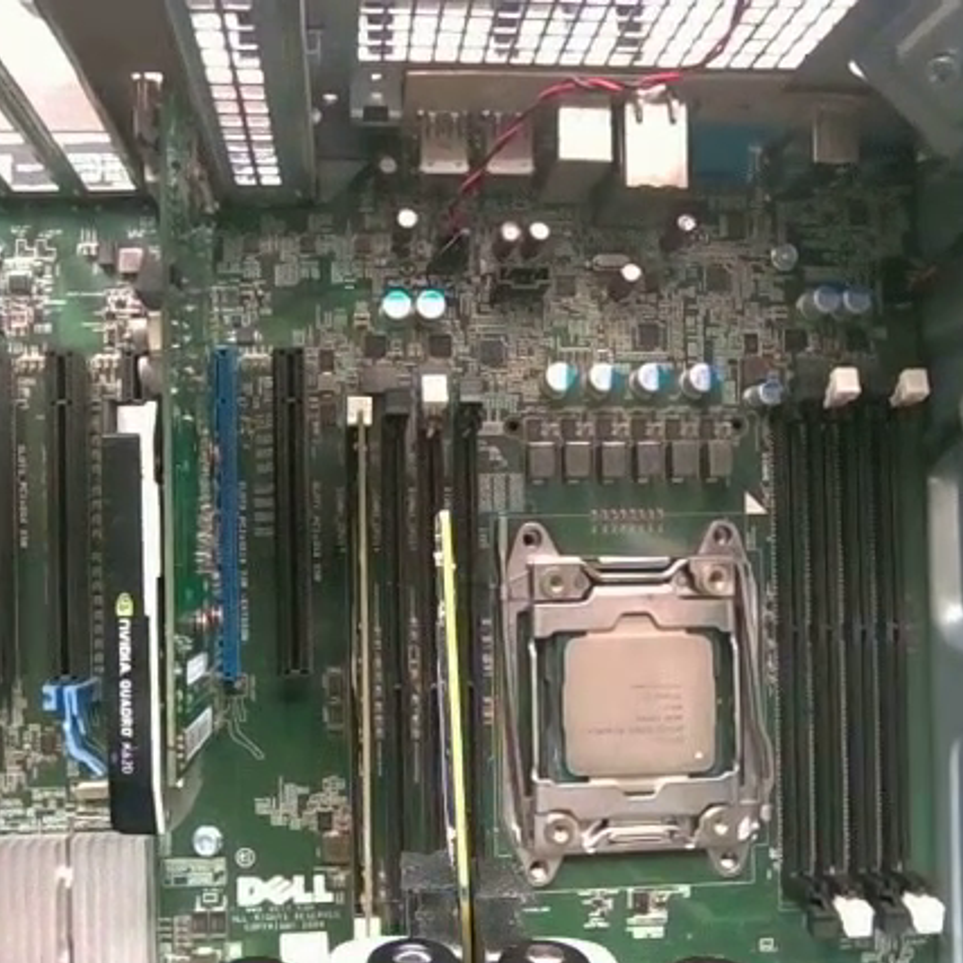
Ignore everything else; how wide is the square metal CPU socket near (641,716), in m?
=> roughly 0.043 m
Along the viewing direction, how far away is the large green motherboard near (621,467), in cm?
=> roughly 25.1 cm
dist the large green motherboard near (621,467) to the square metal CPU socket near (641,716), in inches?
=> roughly 2.7 in
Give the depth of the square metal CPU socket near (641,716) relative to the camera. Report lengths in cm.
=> roughly 25.0 cm
